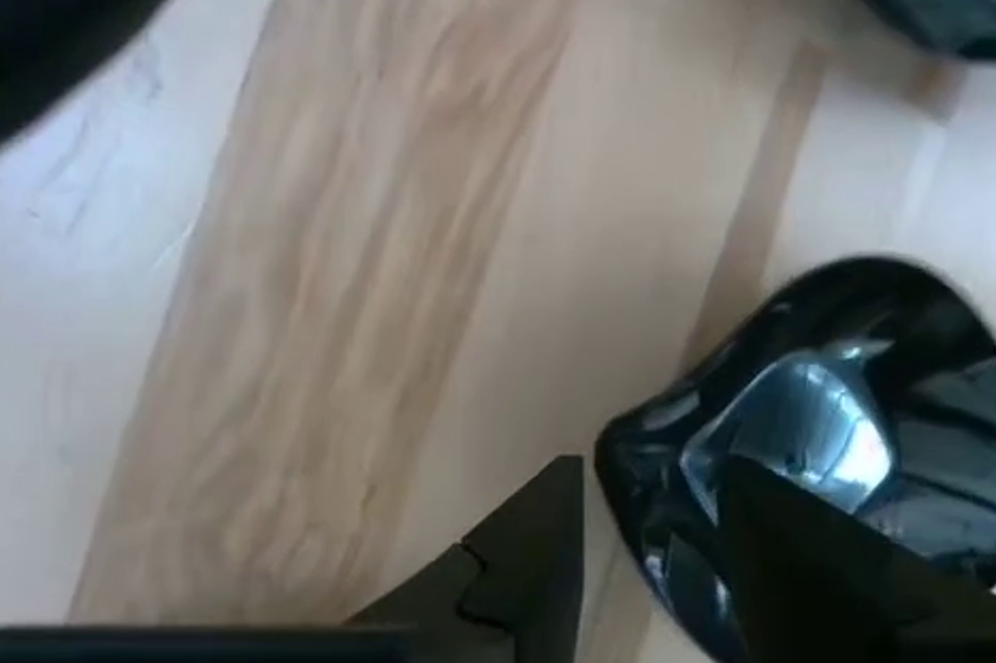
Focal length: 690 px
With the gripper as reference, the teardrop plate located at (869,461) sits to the right.
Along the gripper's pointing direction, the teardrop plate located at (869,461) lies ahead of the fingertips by 2.1 centimeters.
